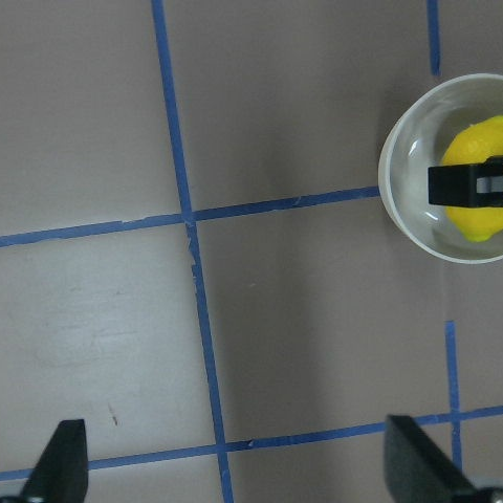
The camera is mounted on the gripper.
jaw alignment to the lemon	right by 9.0 inches; up by 4.9 inches
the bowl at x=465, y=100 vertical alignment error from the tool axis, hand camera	up by 6.4 inches
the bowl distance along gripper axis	11.5 inches
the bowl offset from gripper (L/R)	right by 8.9 inches
